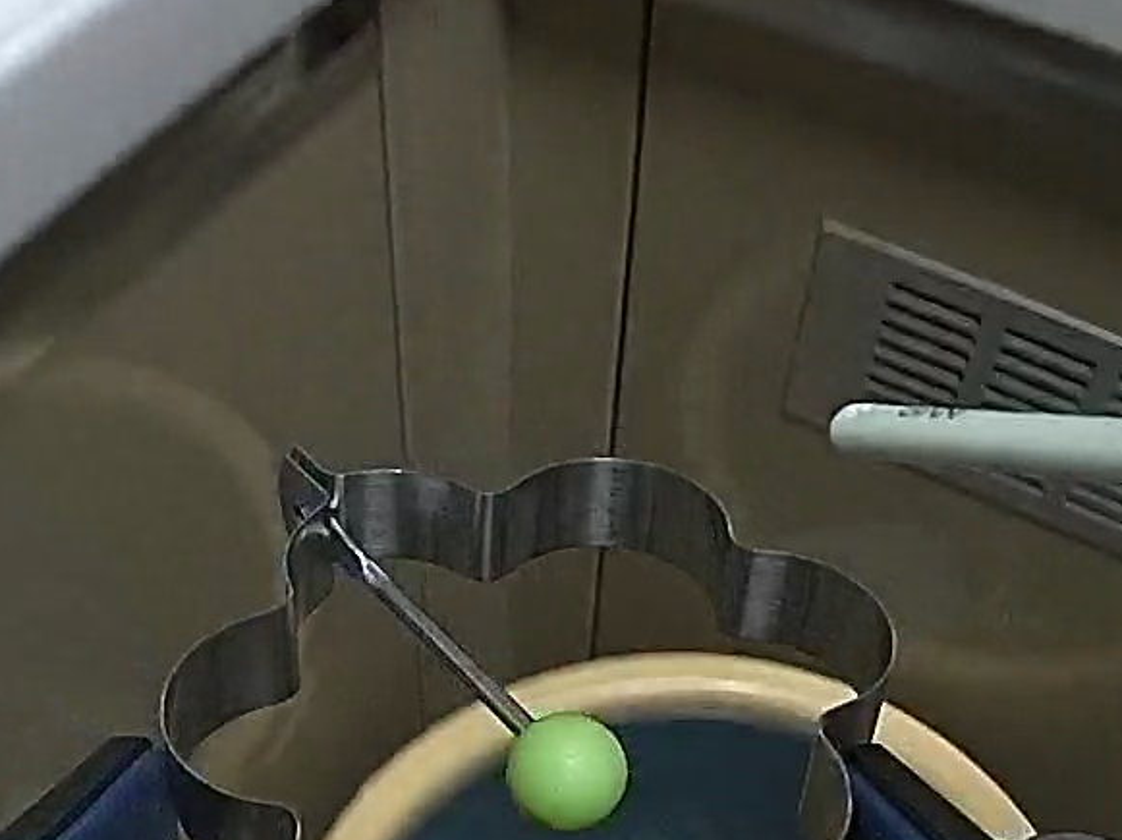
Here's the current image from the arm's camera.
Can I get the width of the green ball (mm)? 14
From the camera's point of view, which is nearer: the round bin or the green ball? green ball
